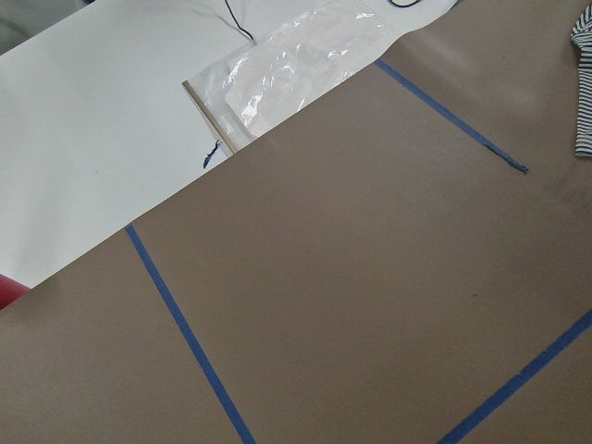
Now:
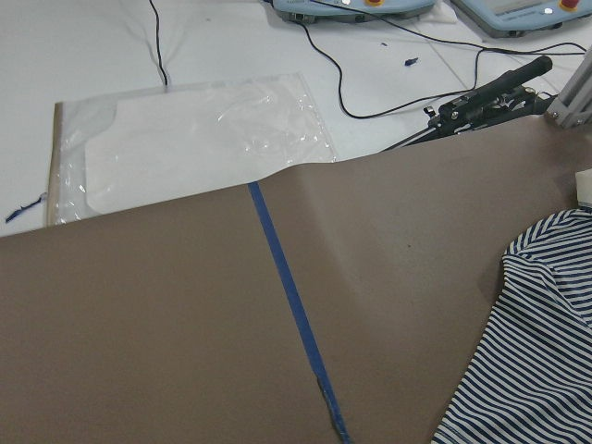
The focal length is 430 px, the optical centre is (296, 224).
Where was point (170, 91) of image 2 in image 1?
[258, 42]
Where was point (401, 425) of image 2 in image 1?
[552, 149]
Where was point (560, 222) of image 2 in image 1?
out of view
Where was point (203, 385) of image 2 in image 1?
[419, 174]
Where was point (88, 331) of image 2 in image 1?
[331, 175]
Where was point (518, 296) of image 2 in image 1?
out of view
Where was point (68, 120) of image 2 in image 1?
[200, 90]
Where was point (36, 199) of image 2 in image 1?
[214, 146]
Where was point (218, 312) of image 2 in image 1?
[403, 136]
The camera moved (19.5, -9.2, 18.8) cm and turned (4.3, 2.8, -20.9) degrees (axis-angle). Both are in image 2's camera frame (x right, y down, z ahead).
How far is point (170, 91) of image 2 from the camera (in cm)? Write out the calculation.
Same point in image 1: (258, 42)
Lens distortion: small
Corrected for the turn = (258, 42) rotated by (-4.3, -2.8, 20.9) degrees = (299, 73)
Parallax in x = 299 - 170 = 129 px
Pixels from centre = 299 - 296 = 3 px
Depth = (focal length * move right - pixels from centre * move ahead) / parallax = (430 * 19.5 - 3 * 18.8) / 129 = (8385 - 56.4) / 129 = 8328.6 / 129 = 64.6 cm
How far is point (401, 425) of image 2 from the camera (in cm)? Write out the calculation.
Same point in image 1: (552, 149)
Lens distortion: small
Corrected for the turn = (552, 149) rotated by (-4.3, -2.8, 20.9) degrees = (528, 272)
Parallax in y = 272 - 425 = -153 px
Pixels from centre = 272 - 224 = 48 px
Depth = (focal length * move down - pixels from centre * move ahead) / parallax = (430 * (-9.2) - 48 * 18.8) / (-153) = (-3956 - 902.4) / (-153) = -4858.4 / (-153) = 31.8 cm
